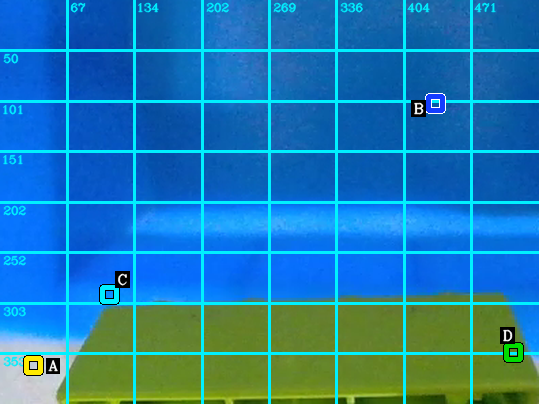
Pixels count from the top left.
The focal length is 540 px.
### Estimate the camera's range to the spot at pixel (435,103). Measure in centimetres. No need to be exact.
15 cm

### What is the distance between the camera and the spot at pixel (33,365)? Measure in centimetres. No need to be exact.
20 cm

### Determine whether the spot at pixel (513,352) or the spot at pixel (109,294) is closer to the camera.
The spot at pixel (513,352)

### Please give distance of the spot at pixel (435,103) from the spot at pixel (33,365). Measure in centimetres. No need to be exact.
17 cm

